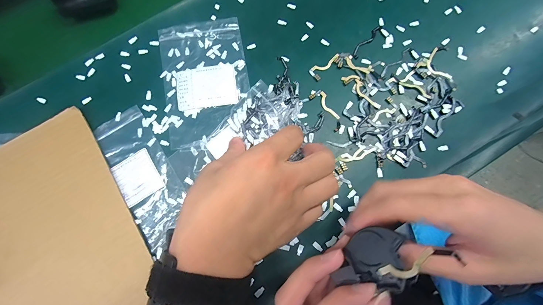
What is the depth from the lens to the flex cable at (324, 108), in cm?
28.9
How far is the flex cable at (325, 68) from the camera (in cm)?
30.0
